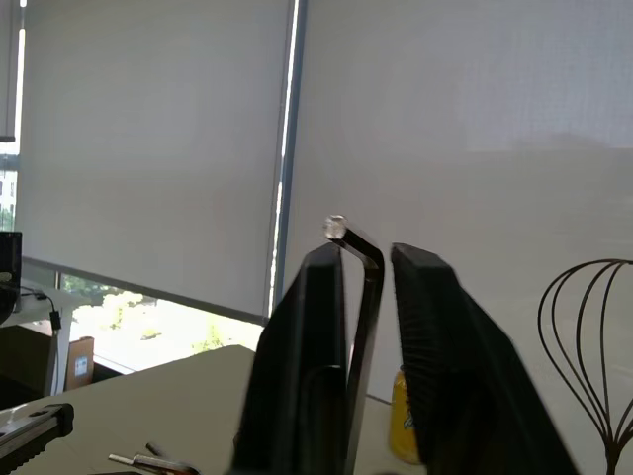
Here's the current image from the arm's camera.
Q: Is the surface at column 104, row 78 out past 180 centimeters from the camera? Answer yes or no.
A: no
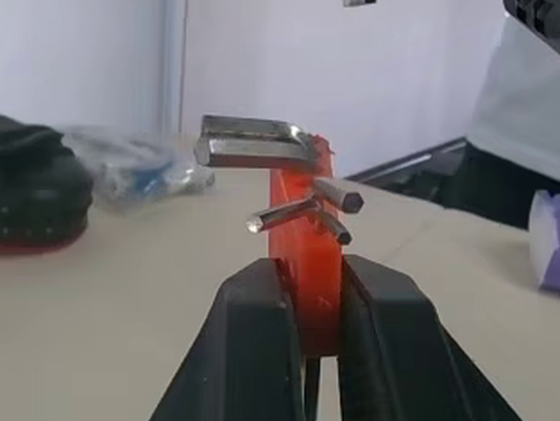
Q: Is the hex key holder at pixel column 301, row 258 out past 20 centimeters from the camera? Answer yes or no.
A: no
